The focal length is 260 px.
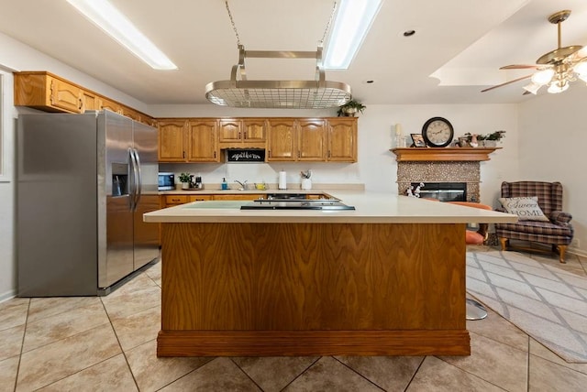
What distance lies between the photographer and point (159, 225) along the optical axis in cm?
354

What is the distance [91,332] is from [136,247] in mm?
1164

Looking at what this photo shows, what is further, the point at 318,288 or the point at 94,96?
the point at 94,96

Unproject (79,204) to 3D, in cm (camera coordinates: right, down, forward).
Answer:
(-197, 8, 236)

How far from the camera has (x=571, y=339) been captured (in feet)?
5.61

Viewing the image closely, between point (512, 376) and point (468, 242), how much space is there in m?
1.01

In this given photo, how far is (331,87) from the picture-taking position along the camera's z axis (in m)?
1.61

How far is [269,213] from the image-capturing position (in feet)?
4.56

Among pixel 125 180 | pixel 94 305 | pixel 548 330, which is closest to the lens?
pixel 548 330

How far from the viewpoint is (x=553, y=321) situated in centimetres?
192

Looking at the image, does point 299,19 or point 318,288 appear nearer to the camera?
point 318,288

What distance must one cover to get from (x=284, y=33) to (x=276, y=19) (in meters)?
0.21

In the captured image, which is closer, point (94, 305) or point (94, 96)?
point (94, 305)

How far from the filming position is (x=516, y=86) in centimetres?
360

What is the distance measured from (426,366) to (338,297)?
599 millimetres

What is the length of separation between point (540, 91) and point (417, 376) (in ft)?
15.4

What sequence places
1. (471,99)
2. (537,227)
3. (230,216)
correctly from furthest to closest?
1. (471,99)
2. (537,227)
3. (230,216)

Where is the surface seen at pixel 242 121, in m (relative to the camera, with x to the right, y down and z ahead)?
(-0.81, -1.19, 4.10)

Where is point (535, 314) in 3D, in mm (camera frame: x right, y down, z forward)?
(1909, 938, 2027)

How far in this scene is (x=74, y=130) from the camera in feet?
7.70

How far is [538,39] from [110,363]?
4.61 metres

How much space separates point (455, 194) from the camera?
442 centimetres

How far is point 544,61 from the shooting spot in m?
2.33
